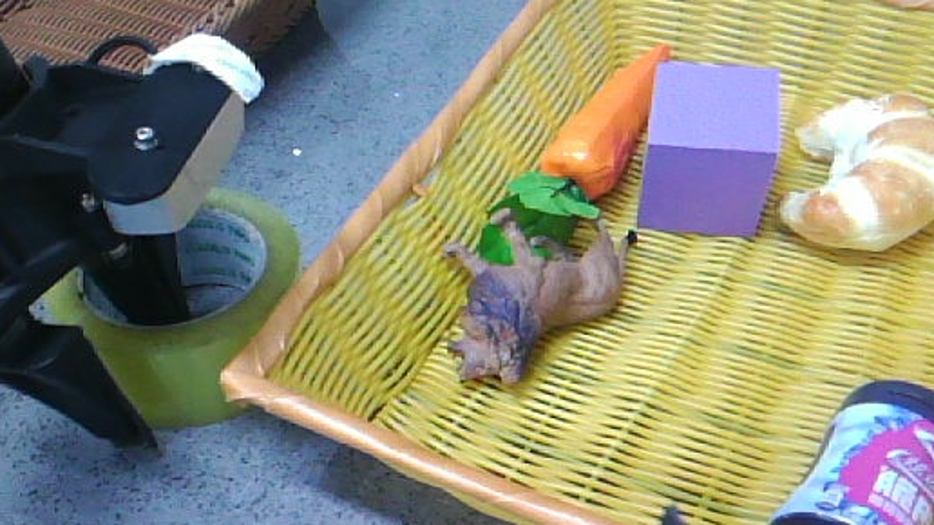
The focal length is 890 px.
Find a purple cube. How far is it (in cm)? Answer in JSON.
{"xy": [714, 124], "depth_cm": 42.7}
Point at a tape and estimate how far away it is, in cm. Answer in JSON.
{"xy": [239, 256], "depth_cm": 43.2}
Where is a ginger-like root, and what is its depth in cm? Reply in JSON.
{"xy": [533, 295], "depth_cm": 39.2}
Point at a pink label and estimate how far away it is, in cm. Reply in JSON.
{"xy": [907, 469], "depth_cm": 31.4}
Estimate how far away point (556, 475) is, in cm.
36.8
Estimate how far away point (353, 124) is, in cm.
55.1
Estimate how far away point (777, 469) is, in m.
0.370
